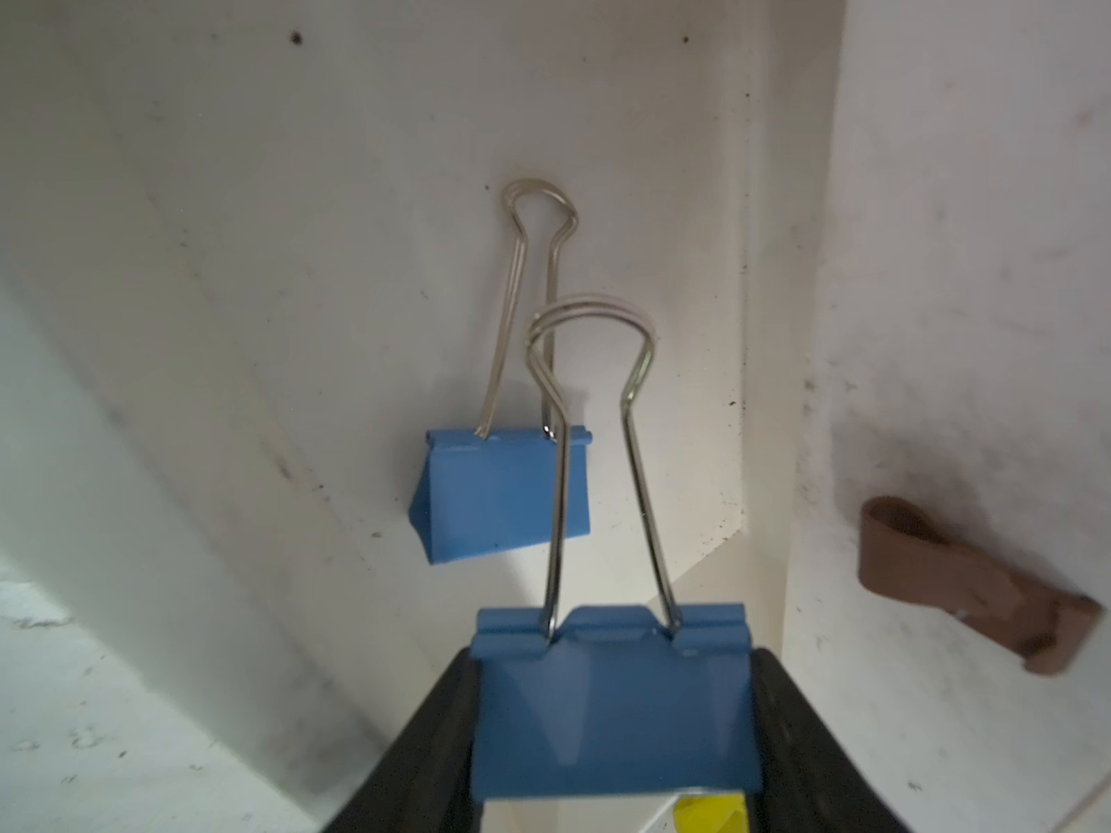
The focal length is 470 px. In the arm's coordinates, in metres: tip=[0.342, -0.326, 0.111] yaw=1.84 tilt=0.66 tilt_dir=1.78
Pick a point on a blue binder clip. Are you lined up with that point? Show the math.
Blue binder clip: at (612, 711)
Where the gripper would land if it went straight down: (624, 673)
Offset right in the image ~ -0.008 m
Offset up in the image ~ 0.007 m (measured in the arm's xy plane; from this camera angle, the point appears below the landing spot)
Image right, in the arm's axes = (cos(yaw), sin(yaw)) = (cos(1.84), sin(1.84)) = (-0.266, 0.964)
Image up, in the arm's axes = (-sin(yaw), cos(yaw)) = (-0.964, -0.266)
Move = offset right * image right + offset up * image up = -0.008 * (-0.266, 0.964) + 0.007 * (-0.964, -0.266) = (-0.005, -0.010) m
New position = tip + move = (0.342, -0.326) + (-0.005, -0.010) = (0.337, -0.336) m
Length of the move = sqrt((-0.005)**2 + (-0.010)**2) = 0.011 m
Lined up (within 0.02 m)? 0.011 < 0.02, so yes
